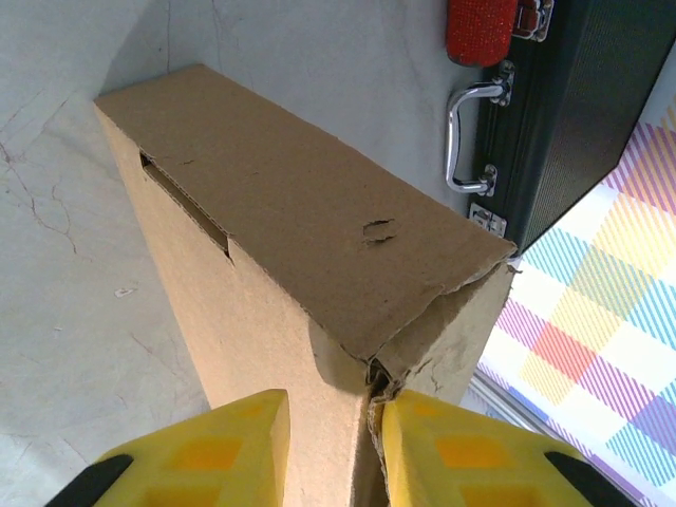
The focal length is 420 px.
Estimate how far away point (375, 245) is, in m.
0.101
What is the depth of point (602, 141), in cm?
39.7
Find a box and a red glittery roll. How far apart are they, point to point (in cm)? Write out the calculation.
Box: pixel (320, 280), depth ≈ 9.5 cm
Red glittery roll: pixel (480, 25), depth ≈ 24.4 cm
Offset in the image plane ≈ 16.8 cm
Depth offset = 24.4 - 9.5 = 14.9 cm
Distance = sqrt(offset in the image plane^2 + depth offset^2) = sqrt(16.8^2 + 14.9^2) = 22.5 cm
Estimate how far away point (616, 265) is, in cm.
56.0
